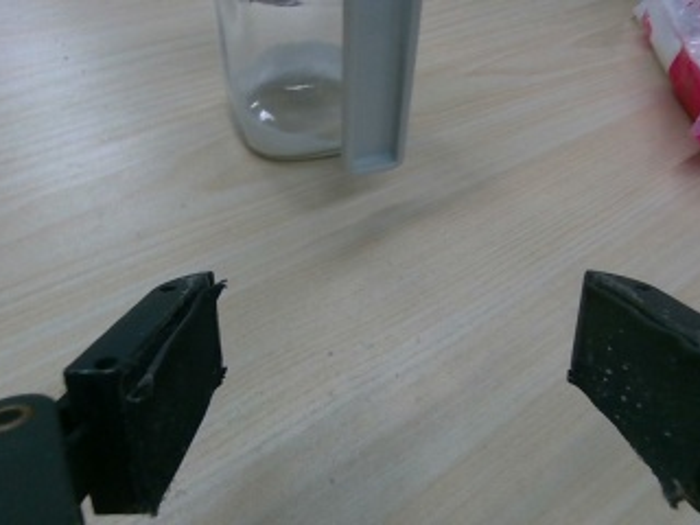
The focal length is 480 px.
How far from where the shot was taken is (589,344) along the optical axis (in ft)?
0.306

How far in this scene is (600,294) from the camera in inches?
3.52

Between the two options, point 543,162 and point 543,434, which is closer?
point 543,434

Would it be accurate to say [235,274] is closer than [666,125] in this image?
Yes

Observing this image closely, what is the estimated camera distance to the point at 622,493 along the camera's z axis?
123mm

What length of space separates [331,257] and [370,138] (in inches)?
1.76

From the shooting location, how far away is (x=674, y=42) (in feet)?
0.834

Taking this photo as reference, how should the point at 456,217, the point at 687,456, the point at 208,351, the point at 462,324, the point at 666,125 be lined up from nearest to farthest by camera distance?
the point at 687,456 → the point at 208,351 → the point at 462,324 → the point at 456,217 → the point at 666,125

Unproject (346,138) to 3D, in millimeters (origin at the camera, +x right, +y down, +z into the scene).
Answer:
(-1, -44, 169)

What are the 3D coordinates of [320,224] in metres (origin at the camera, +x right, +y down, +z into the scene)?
(-0.011, -0.014, 0.180)

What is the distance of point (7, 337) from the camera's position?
0.139m

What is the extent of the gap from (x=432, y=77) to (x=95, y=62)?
0.579 ft

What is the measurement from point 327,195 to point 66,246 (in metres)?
0.094

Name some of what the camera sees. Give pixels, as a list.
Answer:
- jar (296,77)

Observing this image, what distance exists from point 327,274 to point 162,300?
0.278 ft

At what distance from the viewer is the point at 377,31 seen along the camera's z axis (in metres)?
0.147

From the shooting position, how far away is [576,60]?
292 millimetres

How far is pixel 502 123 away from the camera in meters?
0.236
